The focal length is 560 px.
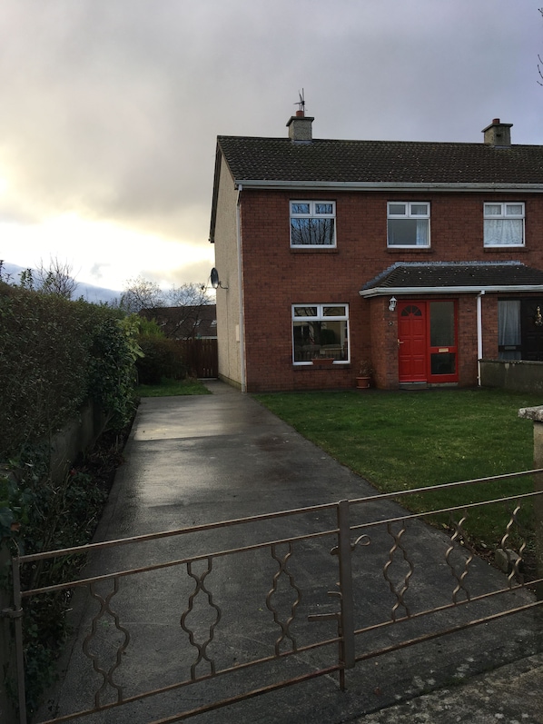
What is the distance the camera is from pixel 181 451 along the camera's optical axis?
28.8 ft

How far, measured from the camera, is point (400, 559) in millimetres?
4445

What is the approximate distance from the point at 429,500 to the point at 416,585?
1.91 meters

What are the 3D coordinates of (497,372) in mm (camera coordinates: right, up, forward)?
(6232, -301, 15500)

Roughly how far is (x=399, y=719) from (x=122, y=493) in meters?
4.52

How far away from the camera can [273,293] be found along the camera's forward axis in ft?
55.4

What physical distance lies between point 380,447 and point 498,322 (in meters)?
10.2

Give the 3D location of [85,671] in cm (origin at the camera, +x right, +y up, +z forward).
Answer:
(-101, -168, 305)

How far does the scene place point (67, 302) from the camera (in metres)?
6.63

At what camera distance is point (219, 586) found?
158 inches

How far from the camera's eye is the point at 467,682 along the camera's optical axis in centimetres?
287

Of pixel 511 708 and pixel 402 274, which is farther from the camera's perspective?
pixel 402 274

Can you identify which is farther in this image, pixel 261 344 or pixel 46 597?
pixel 261 344

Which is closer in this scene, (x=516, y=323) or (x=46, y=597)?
(x=46, y=597)

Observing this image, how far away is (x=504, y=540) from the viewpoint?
3.39 metres

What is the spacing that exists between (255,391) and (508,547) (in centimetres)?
1270

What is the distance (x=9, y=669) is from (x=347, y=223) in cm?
1613

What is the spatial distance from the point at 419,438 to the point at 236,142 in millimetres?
13382

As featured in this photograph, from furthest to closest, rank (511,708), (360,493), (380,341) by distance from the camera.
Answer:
(380,341) → (360,493) → (511,708)

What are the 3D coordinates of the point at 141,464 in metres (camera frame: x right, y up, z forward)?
(-1.84, -1.45, 7.95)

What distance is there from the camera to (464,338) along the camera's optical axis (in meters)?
16.3

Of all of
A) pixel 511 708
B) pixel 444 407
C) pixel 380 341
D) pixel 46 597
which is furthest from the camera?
pixel 380 341

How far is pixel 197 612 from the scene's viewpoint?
12.0ft
